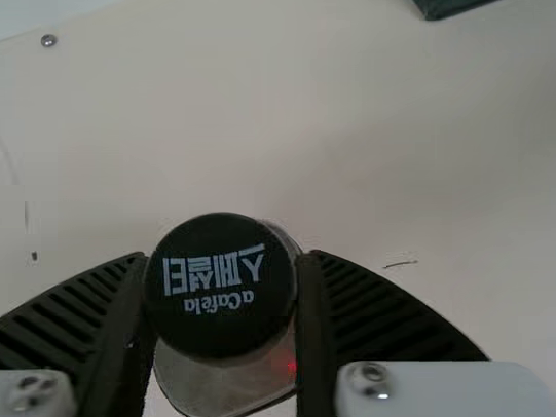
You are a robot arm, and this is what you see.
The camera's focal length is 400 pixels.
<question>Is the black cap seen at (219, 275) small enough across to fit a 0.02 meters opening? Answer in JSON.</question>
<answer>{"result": false}</answer>
